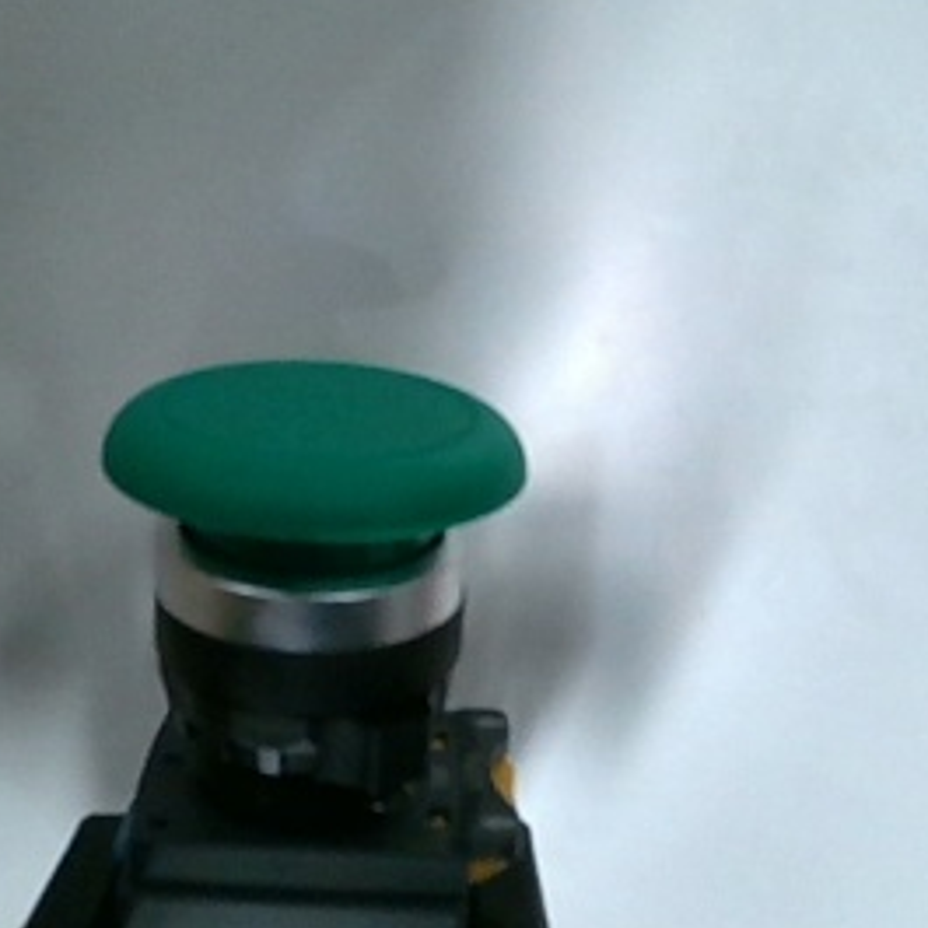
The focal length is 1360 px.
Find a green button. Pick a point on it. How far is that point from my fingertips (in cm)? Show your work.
Where the fingertips would meet: at (311, 901), depth ≈ 16.4 cm
Green button: at (257, 453), depth ≈ 12.3 cm
Forward = object depth − fingertip depth = 12.3 − 16.4 = -4.1 cm
Right of the fingertips ≈ -0.2 cm
Down from the fingertips ≈ -5.6 cm
Straight-line distance = √(forward² + right² + down²) = √((-4.1)² + (-0.2)² + (-5.6)²) = 6.9 cm
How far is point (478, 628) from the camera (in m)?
0.21
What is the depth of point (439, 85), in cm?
19.7
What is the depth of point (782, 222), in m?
0.21
